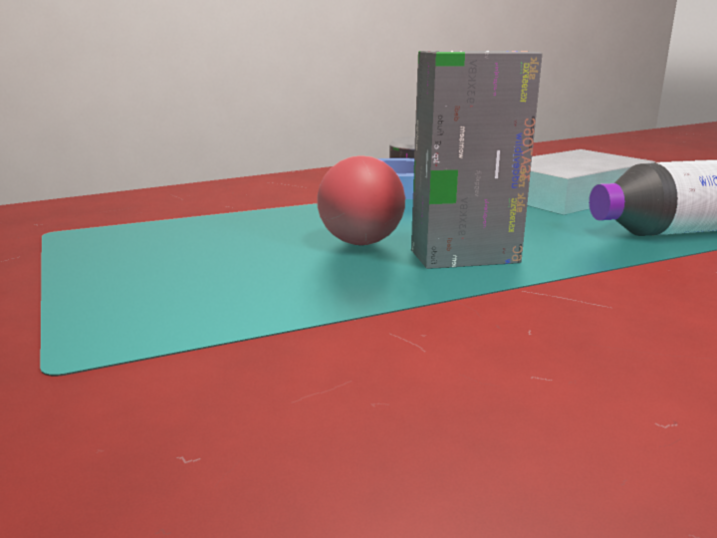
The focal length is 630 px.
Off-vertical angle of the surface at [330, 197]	14 deg
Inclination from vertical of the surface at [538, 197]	0 deg
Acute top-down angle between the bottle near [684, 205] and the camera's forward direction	77 deg
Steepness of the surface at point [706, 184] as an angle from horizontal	56 deg
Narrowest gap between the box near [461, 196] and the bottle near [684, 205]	0.089 meters
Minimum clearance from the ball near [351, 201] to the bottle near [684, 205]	0.161 meters
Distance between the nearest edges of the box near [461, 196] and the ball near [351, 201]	0.009 meters
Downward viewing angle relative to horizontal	20 deg
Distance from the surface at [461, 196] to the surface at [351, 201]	0.082 meters
